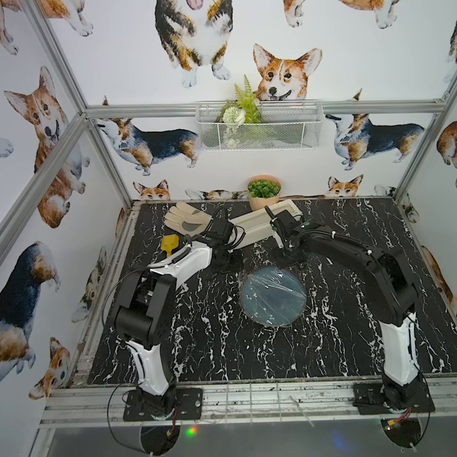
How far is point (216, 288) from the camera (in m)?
0.974
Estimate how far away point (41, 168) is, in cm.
74.1
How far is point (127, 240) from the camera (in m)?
1.134
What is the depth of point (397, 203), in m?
1.268
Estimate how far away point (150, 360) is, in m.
0.554
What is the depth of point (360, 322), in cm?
89.8
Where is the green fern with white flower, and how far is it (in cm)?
(242, 108), 83.5 cm
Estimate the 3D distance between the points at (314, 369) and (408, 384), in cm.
24.7
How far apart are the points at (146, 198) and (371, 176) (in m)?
0.974
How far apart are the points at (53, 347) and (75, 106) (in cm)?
72.4
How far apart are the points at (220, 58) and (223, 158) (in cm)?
36.2
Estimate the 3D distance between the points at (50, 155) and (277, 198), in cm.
73.1
